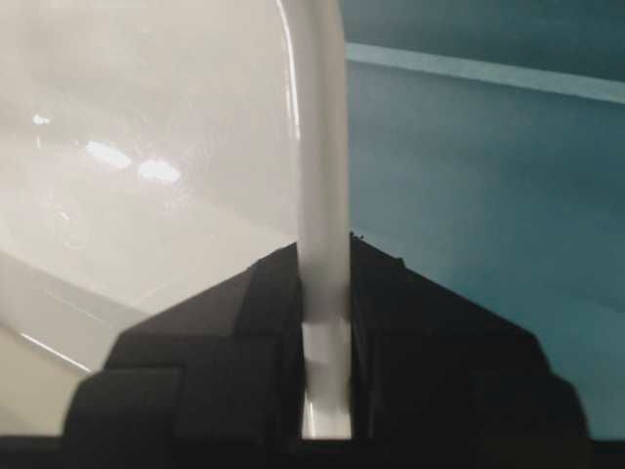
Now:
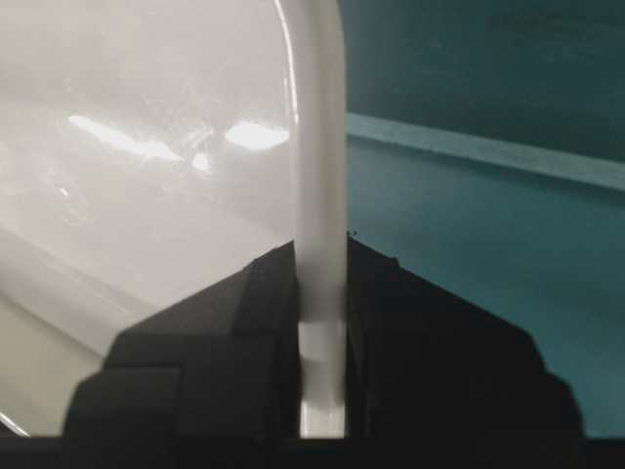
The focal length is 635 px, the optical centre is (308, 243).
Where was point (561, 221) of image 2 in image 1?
out of view
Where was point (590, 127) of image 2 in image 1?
out of view
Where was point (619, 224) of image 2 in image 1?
out of view
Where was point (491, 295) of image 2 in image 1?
[622, 217]
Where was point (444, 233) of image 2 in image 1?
[585, 162]
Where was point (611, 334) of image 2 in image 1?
out of view
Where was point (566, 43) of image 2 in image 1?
out of view
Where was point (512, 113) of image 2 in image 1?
out of view
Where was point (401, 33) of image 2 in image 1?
out of view
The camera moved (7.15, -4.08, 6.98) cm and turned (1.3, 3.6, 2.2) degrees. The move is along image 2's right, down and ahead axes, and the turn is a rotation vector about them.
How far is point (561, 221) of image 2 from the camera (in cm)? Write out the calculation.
In image 1: out of view, so can't triangulate
Depth ≈ 28.8 cm
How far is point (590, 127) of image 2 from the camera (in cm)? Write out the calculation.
In image 1: out of view, so can't triangulate
Depth ≈ 26.0 cm
